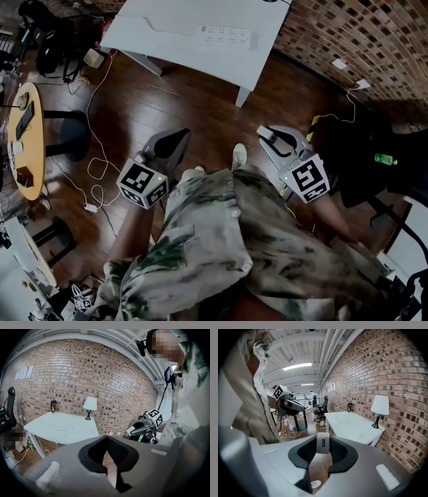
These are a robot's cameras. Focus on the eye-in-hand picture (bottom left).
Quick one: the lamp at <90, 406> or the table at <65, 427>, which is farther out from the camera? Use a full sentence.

Between the table at <65, 427> and the lamp at <90, 406>, the more distant from the lens is the lamp.

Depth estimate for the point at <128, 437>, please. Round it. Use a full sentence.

The distance from the camera to the point at <128, 437> is 148 centimetres.

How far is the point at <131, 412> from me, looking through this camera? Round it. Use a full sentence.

The estimated depth of the point at <131, 412> from the camera is 122 centimetres.

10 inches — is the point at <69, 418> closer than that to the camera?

No

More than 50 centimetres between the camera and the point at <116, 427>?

Yes

